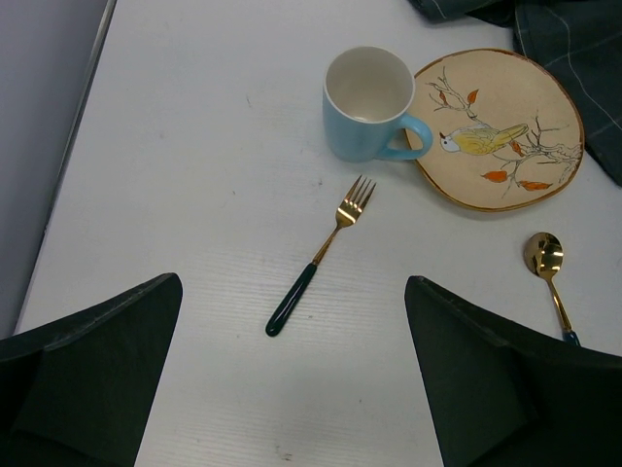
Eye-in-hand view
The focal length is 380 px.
[request] Turning the picture 90 degrees anticlockwise into portrait, which half would hold the plate near 499,127, the bottom or top?
[reply] top
[request] Which way does the plate near 499,127 travel if it's shoved inward, toward the photo's middle, left or right?
[reply] left
